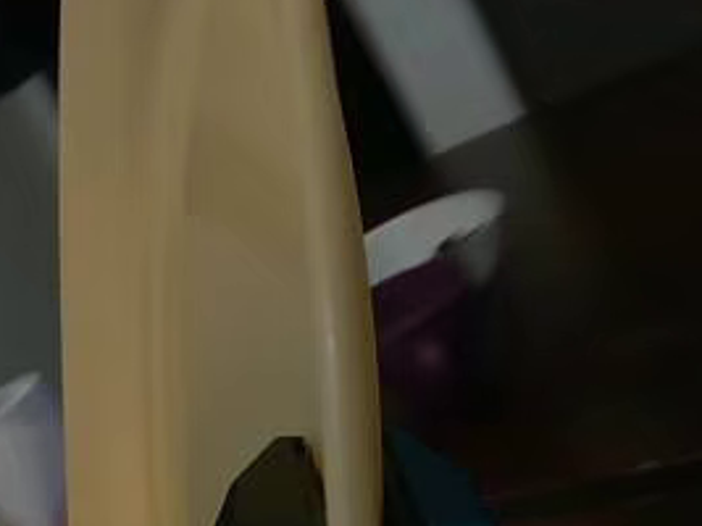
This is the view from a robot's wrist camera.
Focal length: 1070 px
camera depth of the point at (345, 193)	7.3 centimetres
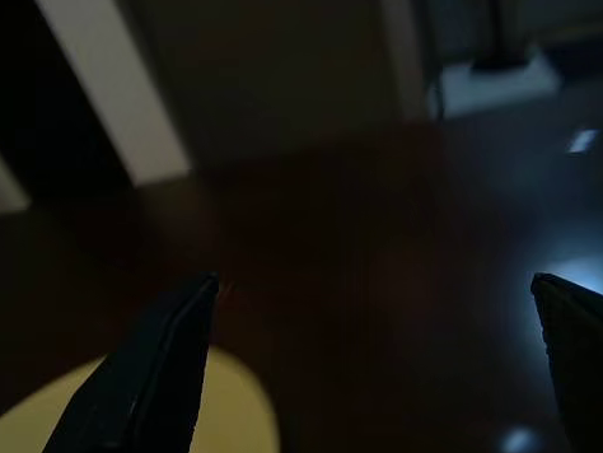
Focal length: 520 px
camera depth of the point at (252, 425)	23.8 centimetres
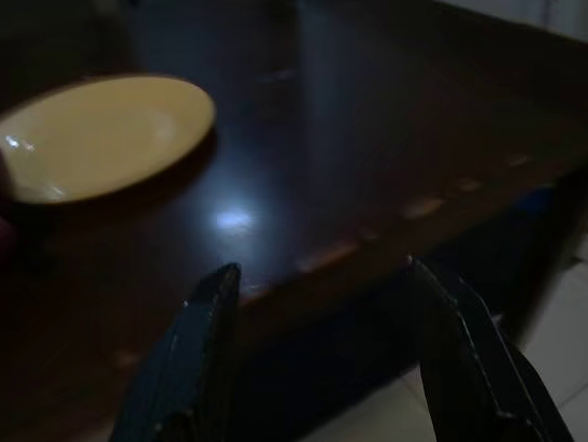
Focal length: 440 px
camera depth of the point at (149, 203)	31.3 centimetres
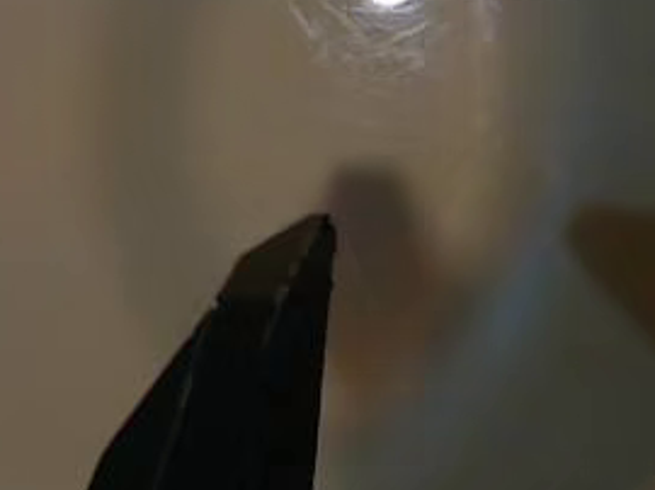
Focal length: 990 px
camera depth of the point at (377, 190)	12.7 centimetres
